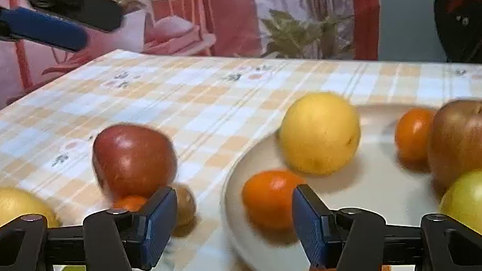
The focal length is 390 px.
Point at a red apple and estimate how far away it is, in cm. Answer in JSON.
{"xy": [134, 161], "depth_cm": 24.1}
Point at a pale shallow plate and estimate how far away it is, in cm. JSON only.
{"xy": [378, 134], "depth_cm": 28.7}
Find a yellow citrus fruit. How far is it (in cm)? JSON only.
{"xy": [319, 132], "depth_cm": 24.3}
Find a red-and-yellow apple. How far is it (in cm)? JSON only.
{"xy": [479, 142], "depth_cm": 18.0}
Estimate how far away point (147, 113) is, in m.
0.425
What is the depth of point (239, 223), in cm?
21.6
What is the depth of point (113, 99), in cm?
48.0
